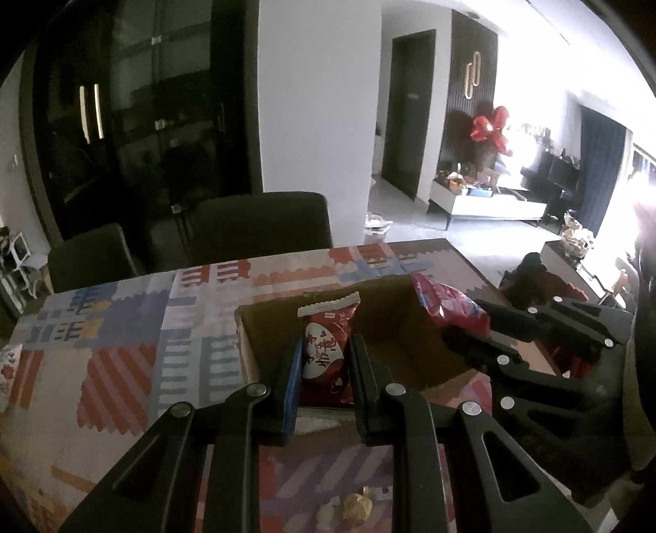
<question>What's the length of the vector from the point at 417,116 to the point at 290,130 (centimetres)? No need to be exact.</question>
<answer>211 cm</answer>
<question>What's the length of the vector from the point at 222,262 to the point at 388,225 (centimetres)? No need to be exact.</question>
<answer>135 cm</answer>
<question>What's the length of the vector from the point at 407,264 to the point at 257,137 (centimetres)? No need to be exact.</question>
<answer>94 cm</answer>
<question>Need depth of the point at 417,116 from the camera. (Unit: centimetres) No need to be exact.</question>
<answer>232 cm</answer>
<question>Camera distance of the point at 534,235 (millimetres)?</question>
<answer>2354 mm</answer>
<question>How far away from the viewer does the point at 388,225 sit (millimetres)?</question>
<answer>1714 mm</answer>
